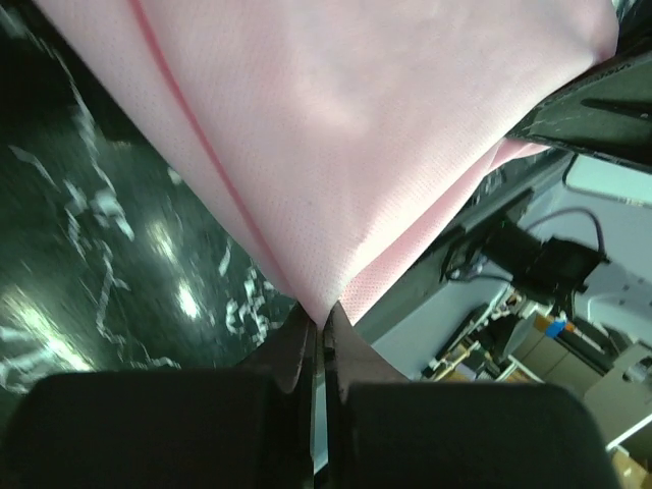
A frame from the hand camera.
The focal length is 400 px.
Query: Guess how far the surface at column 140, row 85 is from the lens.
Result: ~11.8 cm
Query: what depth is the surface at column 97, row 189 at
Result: ~16.0 cm
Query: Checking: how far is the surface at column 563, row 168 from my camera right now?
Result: ~61.4 cm
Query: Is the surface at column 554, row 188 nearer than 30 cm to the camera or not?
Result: No
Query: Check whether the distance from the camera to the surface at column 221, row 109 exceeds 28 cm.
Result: No
